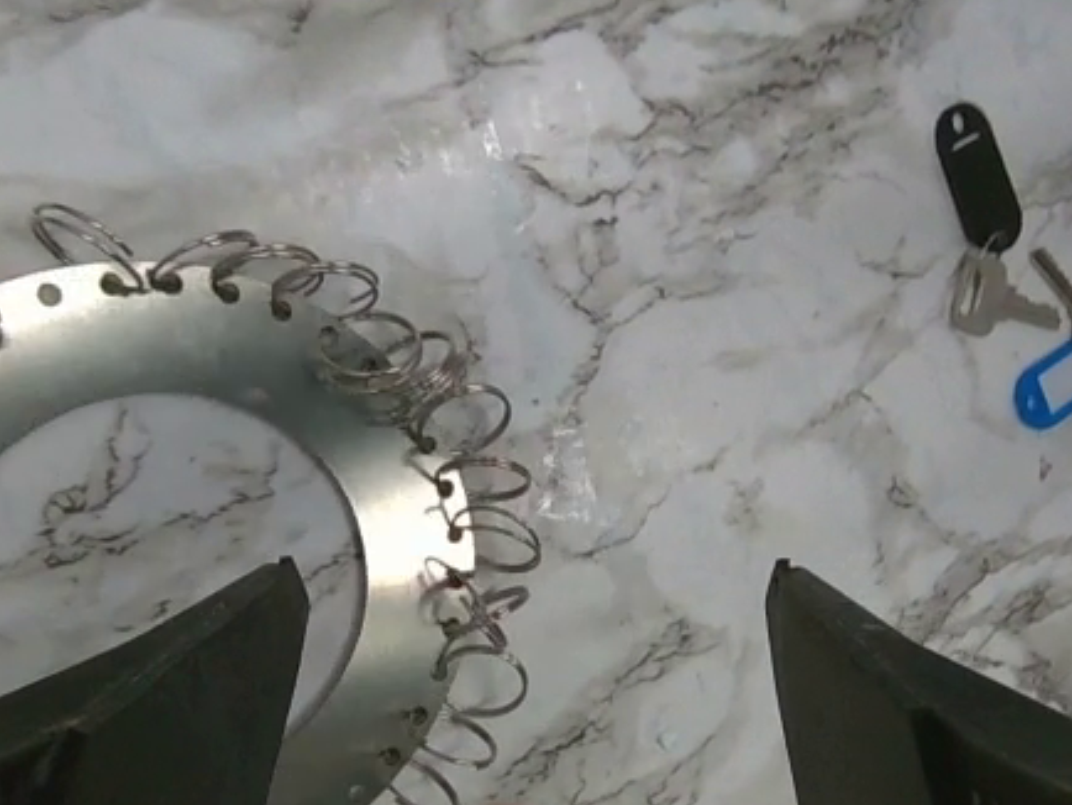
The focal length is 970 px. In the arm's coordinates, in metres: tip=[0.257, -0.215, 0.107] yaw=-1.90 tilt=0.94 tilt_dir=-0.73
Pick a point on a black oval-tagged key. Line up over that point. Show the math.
Black oval-tagged key: pixel (967, 141)
Going straight down, the gripper lands at: (371, 535)
Gap right in the image ≈ 0.187 m
Gap up in the image ≈ 0.114 m
Image right, in the arm's axes = (cos(yaw), sin(yaw)) = (cos(-1.90), sin(-1.90)) = (-0.323, -0.946)
Image up, in the arm's axes = (-sin(yaw), cos(yaw)) = (0.946, -0.323)
Move = gap right × image right + gap up × image up = 0.187 × (-0.323, -0.946) + 0.114 × (0.946, -0.323) = (0.047, -0.214) m
Target = tip + move = (0.257, -0.215) + (0.047, -0.214) = (0.304, -0.429) m
Distance to move = √(0.047² + (-0.214)²) = 0.219 m
Lined up before the move (within 0.02 m)? 0.219 ≥ 0.02, so no
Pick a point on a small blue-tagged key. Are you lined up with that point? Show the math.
Small blue-tagged key: pixel (1031, 401)
Going straight down, the gripper lands at: (371, 535)
Gap right in the image ≈ 0.226 m
Gap up in the image ≈ 0.034 m
Image right, in the arm's axes = (cos(yaw), sin(yaw)) = (cos(-1.90), sin(-1.90)) = (-0.323, -0.946)
Image up, in the arm's axes = (-sin(yaw), cos(yaw)) = (0.946, -0.323)
Move = gap right × image right + gap up × image up = 0.226 × (-0.323, -0.946) + 0.034 × (0.946, -0.323) = (-0.041, -0.225) m
Target = tip + move = (0.257, -0.215) + (-0.041, -0.225) = (0.216, -0.440) m
Distance to move = √((-0.041)² + (-0.225)²) = 0.229 m
Lined up (within 0.02 m)? 0.229 ≥ 0.02, so no
